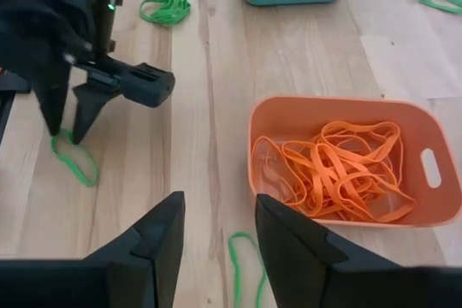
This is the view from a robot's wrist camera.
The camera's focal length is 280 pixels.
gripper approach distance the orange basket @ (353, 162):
11.8 centimeters.
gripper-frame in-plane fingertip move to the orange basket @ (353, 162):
Right 12.1 centimeters, down 3.1 centimeters.
